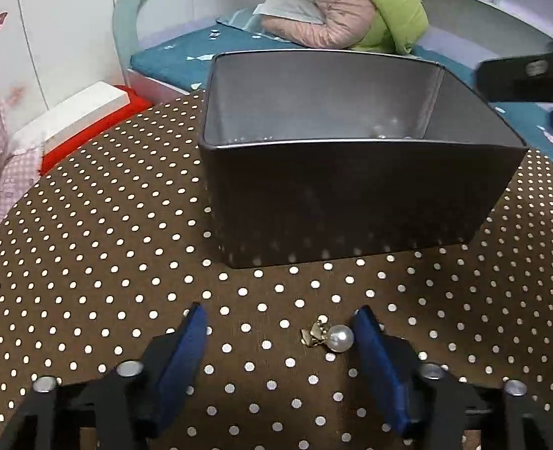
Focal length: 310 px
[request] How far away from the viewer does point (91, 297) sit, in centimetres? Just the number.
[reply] 13.0
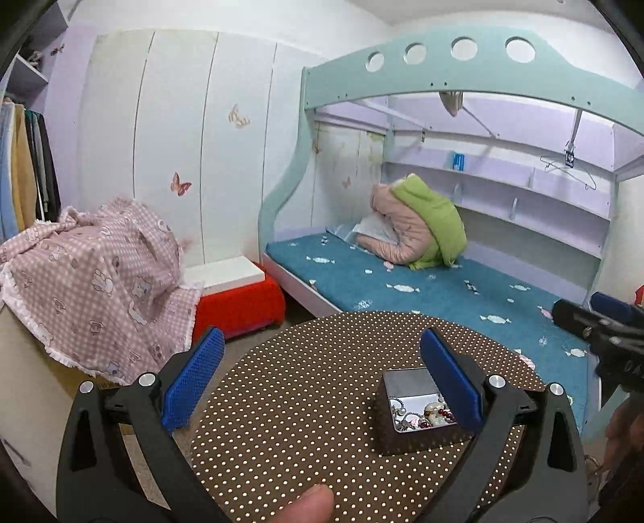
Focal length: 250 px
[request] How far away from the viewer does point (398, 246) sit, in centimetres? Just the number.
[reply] 144.9
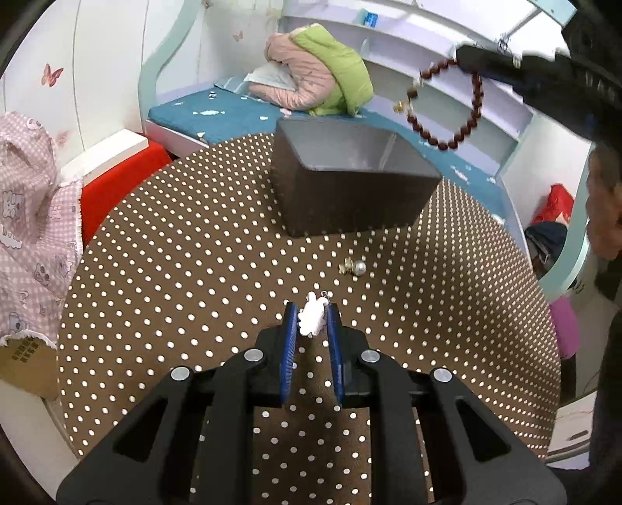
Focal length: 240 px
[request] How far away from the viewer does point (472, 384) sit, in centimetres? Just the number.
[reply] 13.8
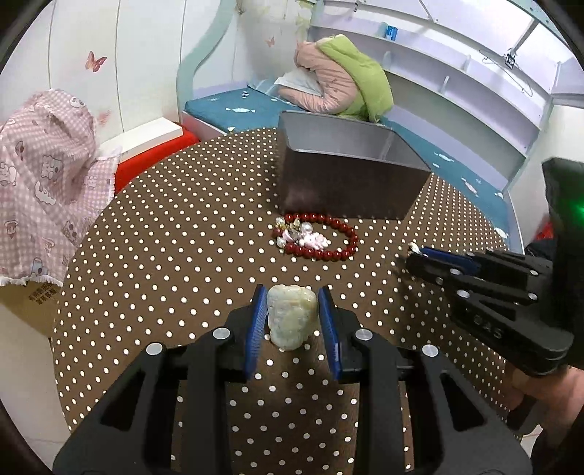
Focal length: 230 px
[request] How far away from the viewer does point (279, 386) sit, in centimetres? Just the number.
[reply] 11.3
